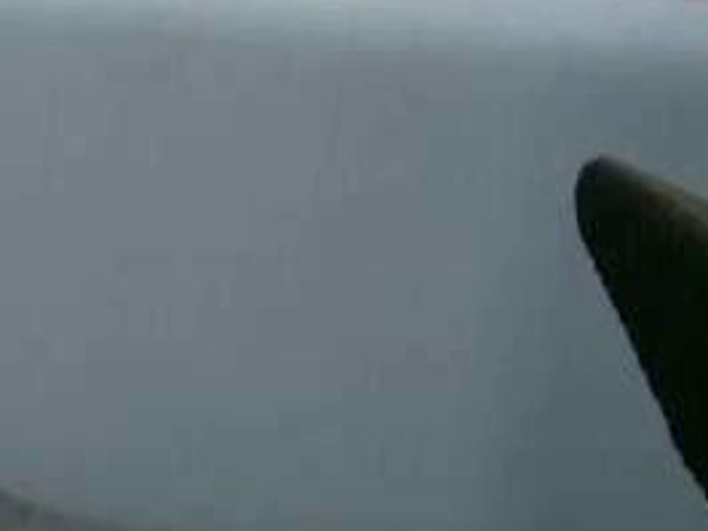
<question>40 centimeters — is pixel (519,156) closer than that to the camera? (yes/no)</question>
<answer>no</answer>
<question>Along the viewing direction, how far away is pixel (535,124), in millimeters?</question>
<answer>about 727 millimeters</answer>
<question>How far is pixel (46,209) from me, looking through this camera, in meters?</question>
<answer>about 0.709 meters</answer>
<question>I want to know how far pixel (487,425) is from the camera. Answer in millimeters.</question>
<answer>about 758 millimeters</answer>
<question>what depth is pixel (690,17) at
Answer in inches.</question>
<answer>about 29.7 inches</answer>
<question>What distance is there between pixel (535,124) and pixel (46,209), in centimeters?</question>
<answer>about 40.3 centimeters</answer>
